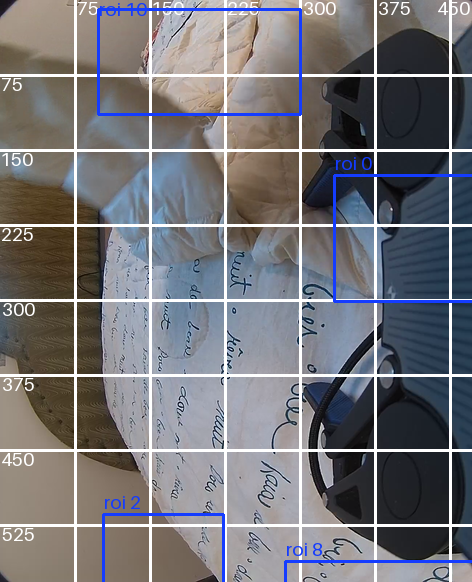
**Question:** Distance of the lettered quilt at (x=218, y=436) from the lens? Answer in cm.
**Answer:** 20.3

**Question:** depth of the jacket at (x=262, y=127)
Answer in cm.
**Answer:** 14.9

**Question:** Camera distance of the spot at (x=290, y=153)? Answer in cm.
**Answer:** 14.4

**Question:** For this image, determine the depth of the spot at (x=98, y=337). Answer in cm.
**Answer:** 82.3

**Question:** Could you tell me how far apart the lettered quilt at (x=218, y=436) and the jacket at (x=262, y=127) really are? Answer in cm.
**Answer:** 23.1

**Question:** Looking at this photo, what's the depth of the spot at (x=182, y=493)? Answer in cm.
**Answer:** 24.9

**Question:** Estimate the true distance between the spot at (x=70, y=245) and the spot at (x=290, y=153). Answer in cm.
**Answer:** 112.7

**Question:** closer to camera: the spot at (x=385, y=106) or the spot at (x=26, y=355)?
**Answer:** spot at (x=385, y=106)

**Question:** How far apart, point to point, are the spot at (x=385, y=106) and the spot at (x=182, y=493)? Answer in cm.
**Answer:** 35.9

